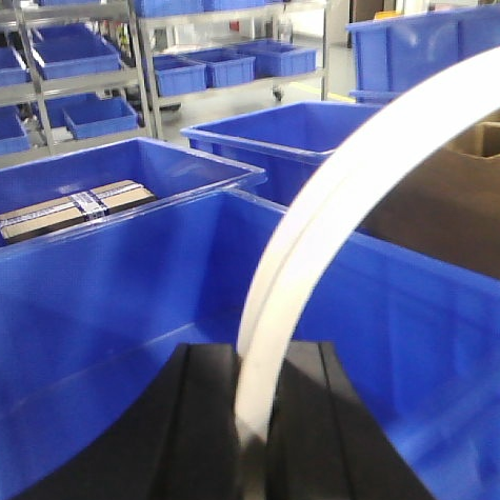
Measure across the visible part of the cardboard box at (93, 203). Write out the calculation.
Physical span ~ 25.4 cm
Edges: (0, 230), (146, 188)
Span in pixels = sqrt((146 - 0)**2 + (230 - 188)**2) = 152 px
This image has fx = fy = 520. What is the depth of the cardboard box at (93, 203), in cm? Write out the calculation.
Depth = focal length * physical span / span in pixels = 520 * 25.4 / 152 = 86.9 cm
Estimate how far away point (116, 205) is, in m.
0.891
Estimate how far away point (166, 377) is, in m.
0.104
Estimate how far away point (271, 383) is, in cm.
10.0
